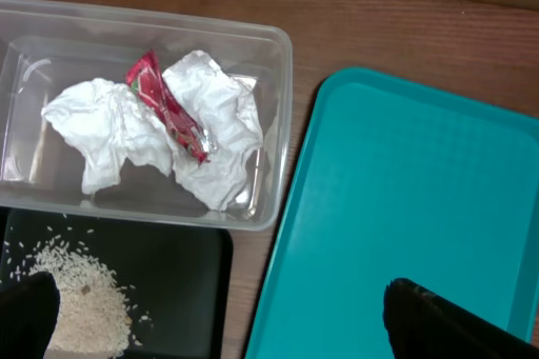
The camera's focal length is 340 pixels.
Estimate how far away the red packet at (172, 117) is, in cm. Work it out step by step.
True size ~ 12.8 cm
Edges: (137, 62), (201, 163)
Size in pixels = sqrt((201 - 137)**2 + (163 - 62)**2) = 120 px
Depth = focal length * true size / size in pixels = 340 * 12.8 / 120 = 36.3 cm
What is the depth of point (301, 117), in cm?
41.2
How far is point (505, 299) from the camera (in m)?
0.397
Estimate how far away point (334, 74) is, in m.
0.401
